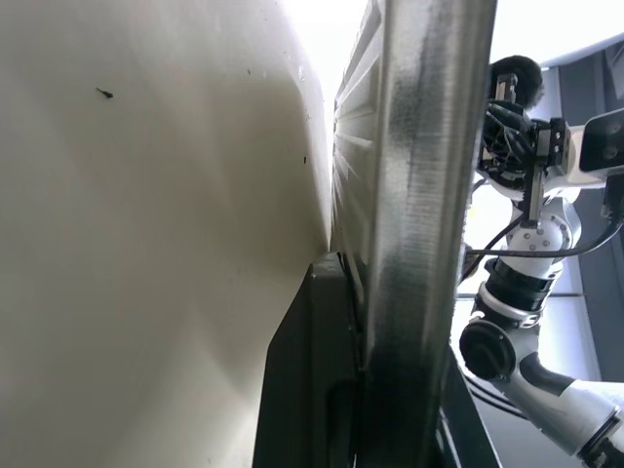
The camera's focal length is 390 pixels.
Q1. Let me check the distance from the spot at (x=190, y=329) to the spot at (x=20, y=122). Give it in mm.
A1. Approximately 59 millimeters

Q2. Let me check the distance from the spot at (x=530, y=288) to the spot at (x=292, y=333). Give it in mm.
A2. Approximately 403 millimeters

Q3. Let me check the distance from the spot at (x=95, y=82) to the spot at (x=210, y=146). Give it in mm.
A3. Approximately 37 millimeters

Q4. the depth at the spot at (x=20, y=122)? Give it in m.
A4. Approximately 0.071 meters

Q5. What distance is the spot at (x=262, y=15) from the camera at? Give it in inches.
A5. Approximately 5.8 inches

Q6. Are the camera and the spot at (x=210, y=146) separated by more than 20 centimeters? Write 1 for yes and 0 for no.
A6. 0

